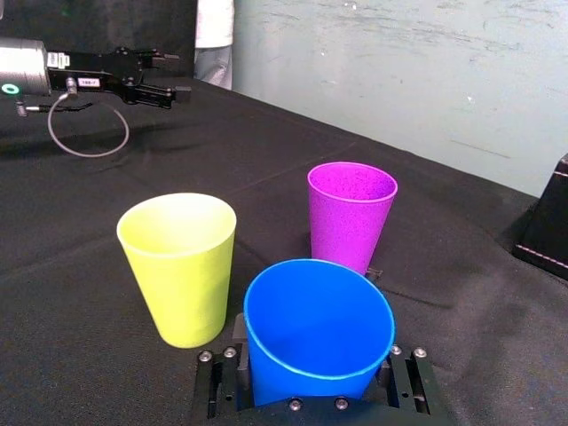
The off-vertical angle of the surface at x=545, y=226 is 1 degree.
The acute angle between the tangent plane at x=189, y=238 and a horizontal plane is 83 degrees.
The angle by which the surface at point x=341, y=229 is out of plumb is 7 degrees.
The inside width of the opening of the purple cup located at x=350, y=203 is 6 centimeters.
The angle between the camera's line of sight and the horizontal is 32 degrees.
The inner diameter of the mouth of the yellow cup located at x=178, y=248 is 6 centimeters.
